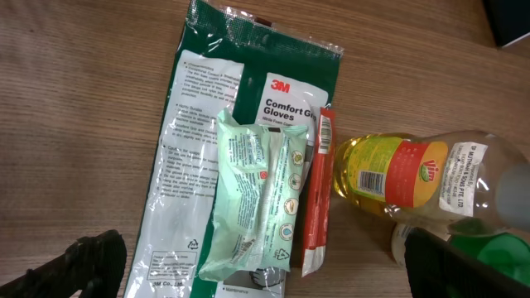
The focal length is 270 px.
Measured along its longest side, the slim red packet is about 142 millimetres.
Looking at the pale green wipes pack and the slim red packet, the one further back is the slim red packet.
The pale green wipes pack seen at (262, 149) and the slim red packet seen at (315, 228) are 90 millimetres apart.
